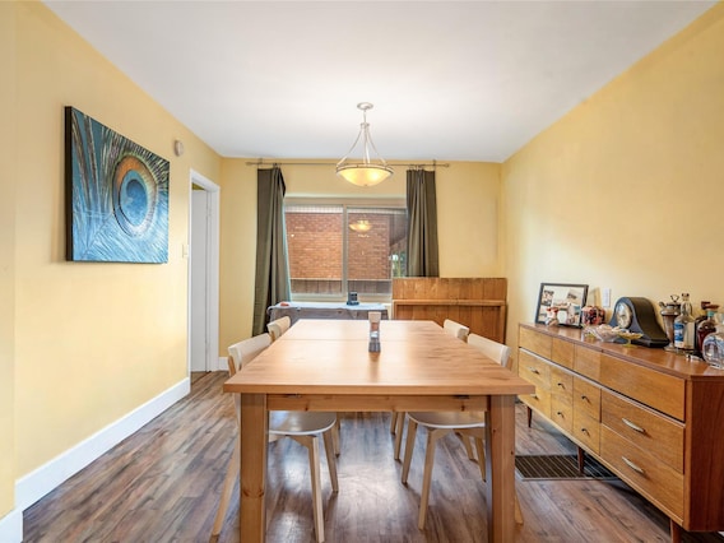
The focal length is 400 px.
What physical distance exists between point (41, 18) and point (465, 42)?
232cm

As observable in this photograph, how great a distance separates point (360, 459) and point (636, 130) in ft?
9.02

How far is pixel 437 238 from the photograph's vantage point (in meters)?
4.86

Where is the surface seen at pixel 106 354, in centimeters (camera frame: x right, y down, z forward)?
(-172, 56, 277)

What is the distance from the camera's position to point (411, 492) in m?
2.17

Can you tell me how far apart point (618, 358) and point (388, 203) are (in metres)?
3.52

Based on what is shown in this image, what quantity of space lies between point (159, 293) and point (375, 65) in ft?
8.31

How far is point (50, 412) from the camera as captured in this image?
89.6 inches

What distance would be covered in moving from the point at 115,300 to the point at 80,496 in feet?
4.00

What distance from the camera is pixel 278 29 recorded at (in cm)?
228

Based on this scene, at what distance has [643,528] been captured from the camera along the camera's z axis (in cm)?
186

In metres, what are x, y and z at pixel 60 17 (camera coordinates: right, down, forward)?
(-1.67, -1.41, 2.28)

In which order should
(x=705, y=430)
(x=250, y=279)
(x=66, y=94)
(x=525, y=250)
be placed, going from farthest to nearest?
1. (x=250, y=279)
2. (x=525, y=250)
3. (x=66, y=94)
4. (x=705, y=430)

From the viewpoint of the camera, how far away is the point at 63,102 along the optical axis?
2.34 metres

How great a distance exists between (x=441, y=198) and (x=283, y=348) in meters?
3.36

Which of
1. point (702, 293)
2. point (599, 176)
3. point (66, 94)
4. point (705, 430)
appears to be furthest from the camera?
point (599, 176)

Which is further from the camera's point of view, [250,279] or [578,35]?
[250,279]

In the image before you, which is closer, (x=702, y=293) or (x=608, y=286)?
(x=702, y=293)

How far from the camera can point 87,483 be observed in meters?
2.32

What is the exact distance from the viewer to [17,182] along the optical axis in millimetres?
2048

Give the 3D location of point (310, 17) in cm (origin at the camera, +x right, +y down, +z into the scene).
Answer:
(-27, -137, 216)

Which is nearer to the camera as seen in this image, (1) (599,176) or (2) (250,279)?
(1) (599,176)

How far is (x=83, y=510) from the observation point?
6.77 ft
